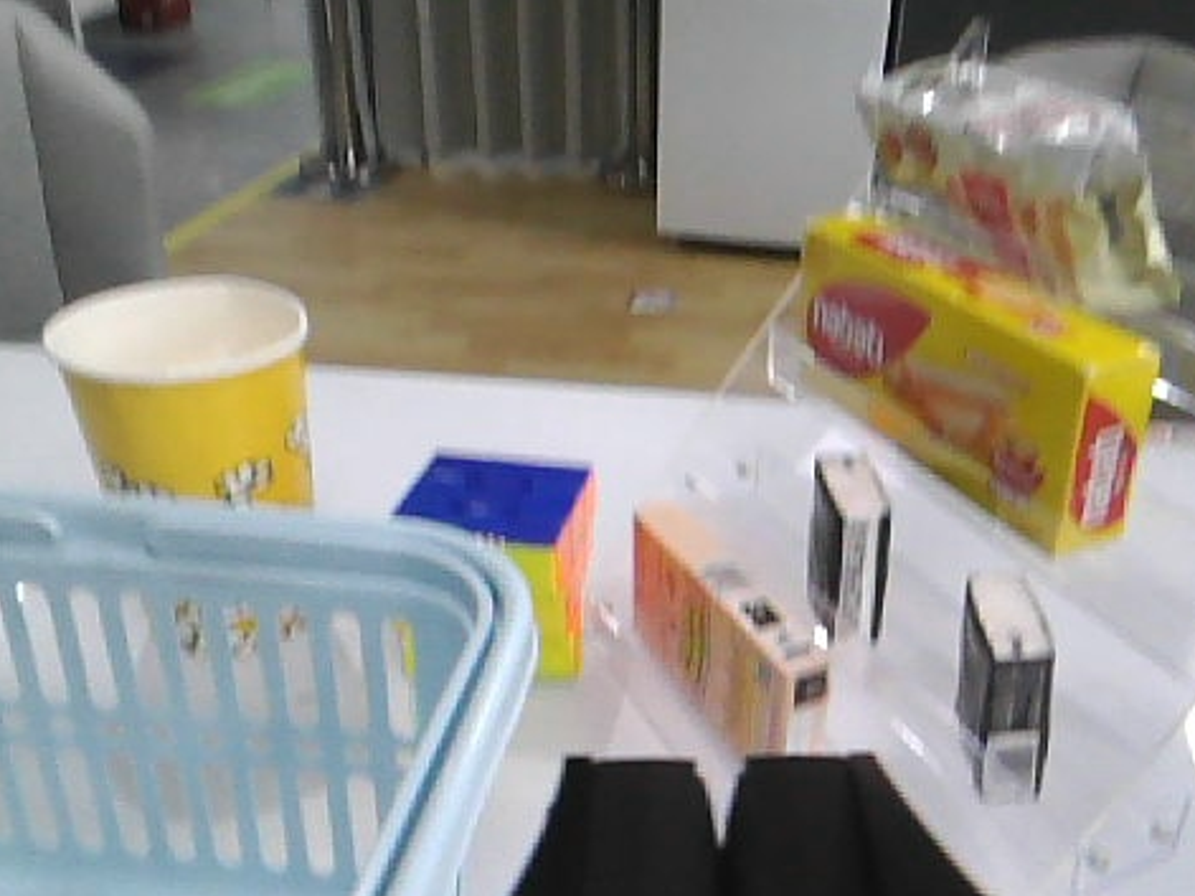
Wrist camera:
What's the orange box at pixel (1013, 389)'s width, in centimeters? 8.7 centimeters
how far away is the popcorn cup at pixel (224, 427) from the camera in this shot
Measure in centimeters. 58.5 centimeters
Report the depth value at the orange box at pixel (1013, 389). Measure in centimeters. 49.4 centimeters
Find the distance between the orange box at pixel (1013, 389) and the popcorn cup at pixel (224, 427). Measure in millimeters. 357 millimeters
